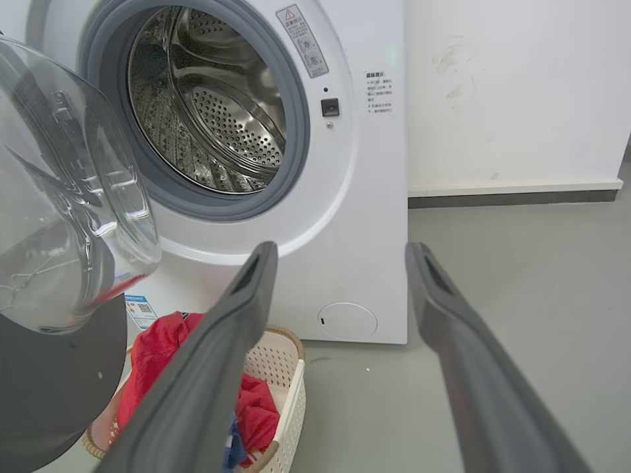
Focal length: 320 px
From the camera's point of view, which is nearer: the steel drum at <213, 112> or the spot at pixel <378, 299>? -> The spot at pixel <378, 299>, it seems.
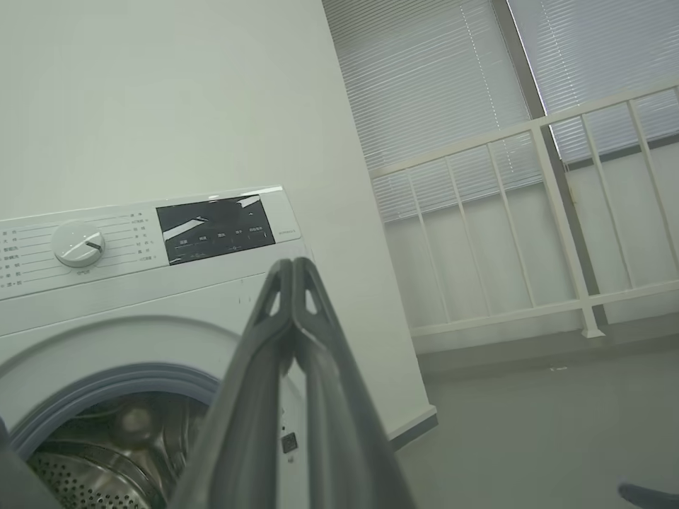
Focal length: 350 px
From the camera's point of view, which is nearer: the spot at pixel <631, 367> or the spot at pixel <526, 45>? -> The spot at pixel <631, 367>, it seems.
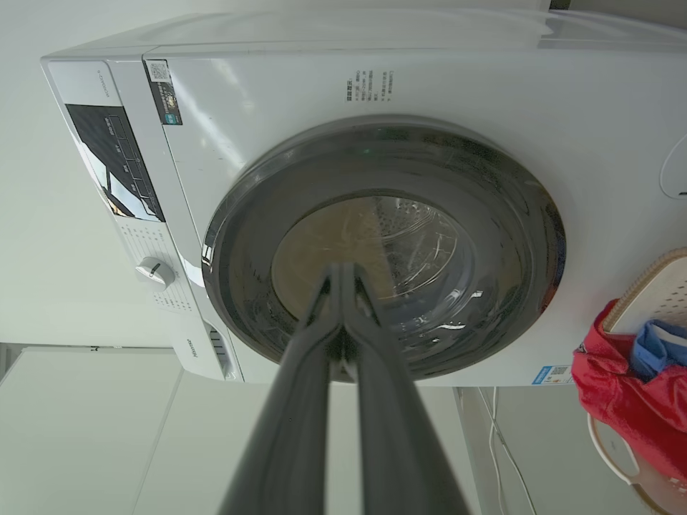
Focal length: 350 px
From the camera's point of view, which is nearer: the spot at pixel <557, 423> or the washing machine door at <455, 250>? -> The washing machine door at <455, 250>, it seems.
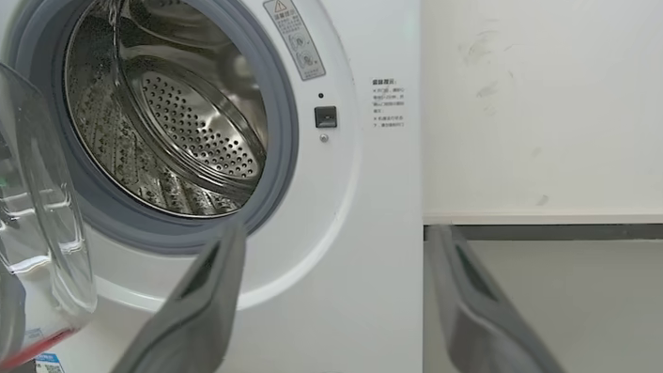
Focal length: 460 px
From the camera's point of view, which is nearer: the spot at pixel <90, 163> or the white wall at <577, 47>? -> The spot at pixel <90, 163>, it seems.
